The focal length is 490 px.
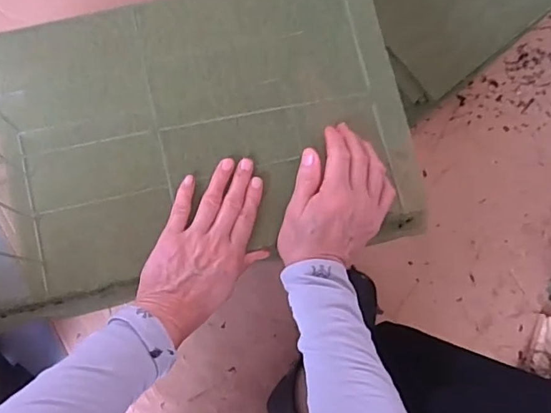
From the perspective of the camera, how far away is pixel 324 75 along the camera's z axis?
49.1cm

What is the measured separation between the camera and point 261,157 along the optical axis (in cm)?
47.3

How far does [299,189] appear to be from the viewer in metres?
0.44

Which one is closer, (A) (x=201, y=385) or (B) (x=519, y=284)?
(A) (x=201, y=385)

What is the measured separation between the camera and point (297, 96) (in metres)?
0.48

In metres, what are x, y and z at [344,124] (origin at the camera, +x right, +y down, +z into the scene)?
(0.060, -0.075, 0.474)

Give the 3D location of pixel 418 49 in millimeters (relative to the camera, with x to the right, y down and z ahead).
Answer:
(197, -223, 755)

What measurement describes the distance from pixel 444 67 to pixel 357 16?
29.2 centimetres

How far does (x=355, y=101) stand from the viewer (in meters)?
0.49

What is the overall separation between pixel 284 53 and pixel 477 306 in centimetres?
48.3

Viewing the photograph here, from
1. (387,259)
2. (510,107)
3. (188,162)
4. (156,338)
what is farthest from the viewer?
(510,107)

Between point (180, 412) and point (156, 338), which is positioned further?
point (180, 412)

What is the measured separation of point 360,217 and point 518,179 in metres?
0.46

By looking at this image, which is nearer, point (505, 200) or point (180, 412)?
point (180, 412)

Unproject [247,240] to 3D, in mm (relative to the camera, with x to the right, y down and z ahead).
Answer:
(-28, 31, 442)

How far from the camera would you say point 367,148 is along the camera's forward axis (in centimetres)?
46.5

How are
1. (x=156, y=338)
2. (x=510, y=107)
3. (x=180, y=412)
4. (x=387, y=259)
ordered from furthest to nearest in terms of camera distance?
(x=510, y=107)
(x=387, y=259)
(x=180, y=412)
(x=156, y=338)

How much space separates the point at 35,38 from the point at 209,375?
0.48 m

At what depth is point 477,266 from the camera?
0.76 metres

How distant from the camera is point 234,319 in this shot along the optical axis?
2.270 ft

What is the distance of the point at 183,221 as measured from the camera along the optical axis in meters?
0.43

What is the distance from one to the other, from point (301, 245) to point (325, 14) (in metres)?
0.23

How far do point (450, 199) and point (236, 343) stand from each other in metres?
0.38
